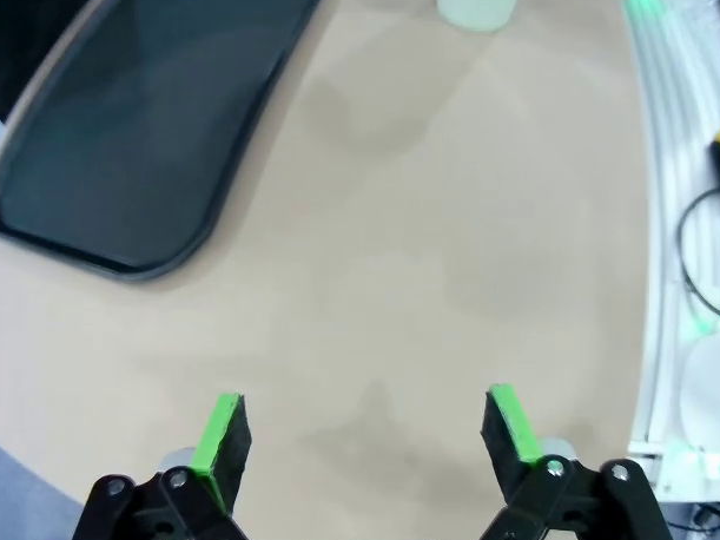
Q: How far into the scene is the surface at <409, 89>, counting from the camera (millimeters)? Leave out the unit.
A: 300
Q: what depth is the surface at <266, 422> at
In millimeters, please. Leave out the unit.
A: 236
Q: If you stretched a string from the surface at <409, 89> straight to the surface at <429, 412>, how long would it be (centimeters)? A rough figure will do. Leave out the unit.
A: 23
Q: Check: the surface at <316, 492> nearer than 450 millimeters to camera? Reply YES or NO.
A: YES
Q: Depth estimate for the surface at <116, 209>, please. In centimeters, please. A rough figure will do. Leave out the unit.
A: 28
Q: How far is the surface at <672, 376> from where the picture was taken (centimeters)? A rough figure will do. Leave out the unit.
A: 35
